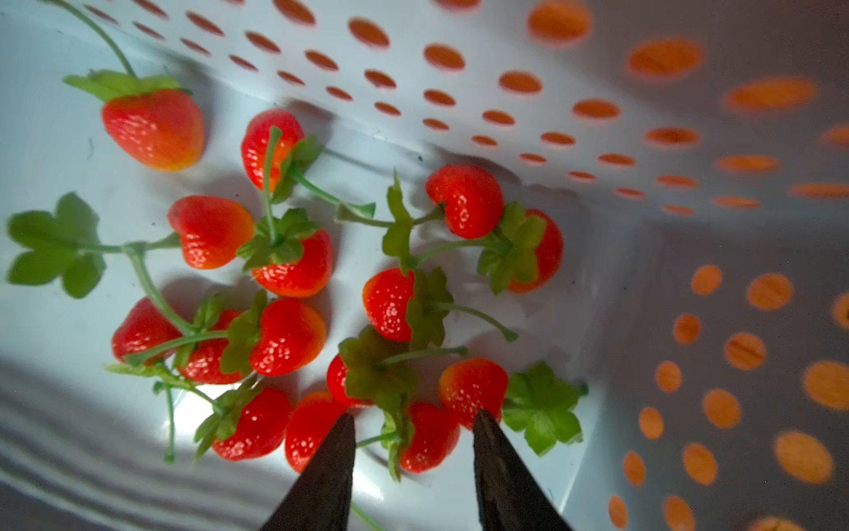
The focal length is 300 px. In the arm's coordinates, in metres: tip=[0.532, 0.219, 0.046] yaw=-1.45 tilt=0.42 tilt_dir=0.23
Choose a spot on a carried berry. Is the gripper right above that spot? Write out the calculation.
Carried berry: pixel (263, 419)
Where the gripper would land: (420, 410)
Offset right in the image ~ -0.057 m
Offset up in the image ~ -0.004 m
Image right, in the arm's axes = (cos(yaw), sin(yaw)) = (cos(-1.45), sin(-1.45)) = (0.121, -0.993)
Image up, in the arm's axes = (-sin(yaw), cos(yaw)) = (0.993, 0.121)
Move = offset right * image right + offset up * image up = -0.057 * (0.121, -0.993) + (-0.004) * (0.993, 0.121) = (-0.011, 0.056) m
New position = tip + move = (0.532, 0.219) + (-0.011, 0.056) = (0.521, 0.275) m
Length of the move = sqrt((-0.011)**2 + 0.056**2) = 0.057 m
Lined up (within 0.02 m)? 0.057 >= 0.02, so no
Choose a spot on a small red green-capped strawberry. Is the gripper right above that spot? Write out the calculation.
Small red green-capped strawberry: pixel (210, 222)
Where the gripper would land: (420, 410)
Offset right in the image ~ -0.071 m
Offset up in the image ~ 0.062 m
Image right, in the arm's axes = (cos(yaw), sin(yaw)) = (cos(-1.45), sin(-1.45)) = (0.121, -0.993)
Image up, in the arm's axes = (-sin(yaw), cos(yaw)) = (0.993, 0.121)
Move = offset right * image right + offset up * image up = -0.071 * (0.121, -0.993) + 0.062 * (0.993, 0.121) = (0.053, 0.078) m
New position = tip + move = (0.532, 0.219) + (0.053, 0.078) = (0.585, 0.297) m
Length of the move = sqrt(0.053**2 + 0.078**2) = 0.094 m
Lined up (within 0.02 m)? 0.094 >= 0.02, so no
